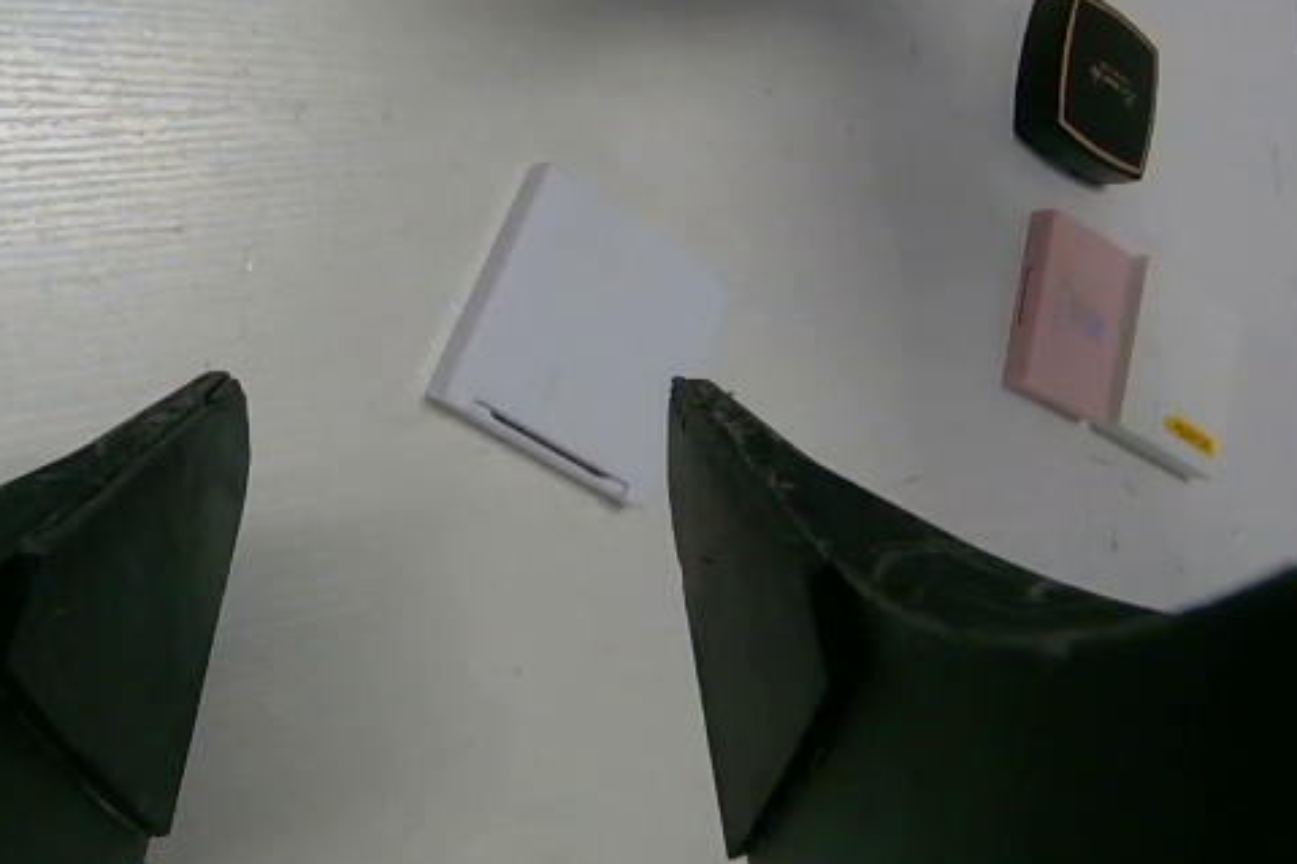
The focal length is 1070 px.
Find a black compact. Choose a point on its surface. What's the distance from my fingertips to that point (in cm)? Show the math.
Where the fingertips would meet: pixel (453, 401), depth ≈ 14.9 cm
Black compact: pixel (1092, 69), depth ≈ 42.4 cm
Forward = object depth - fingertip depth = 42.4 - 14.9 = 27.5 cm
Right of the fingertips ≈ 24.7 cm
Down from the fingertips ≈ -10.2 cm
Straight-line distance = √(forward² + right² + down²) = √(27.5² + 24.7² + (-10.2)²) = 38.3 cm
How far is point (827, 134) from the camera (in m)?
0.374
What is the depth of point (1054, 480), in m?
0.423
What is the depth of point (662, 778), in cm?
32.1
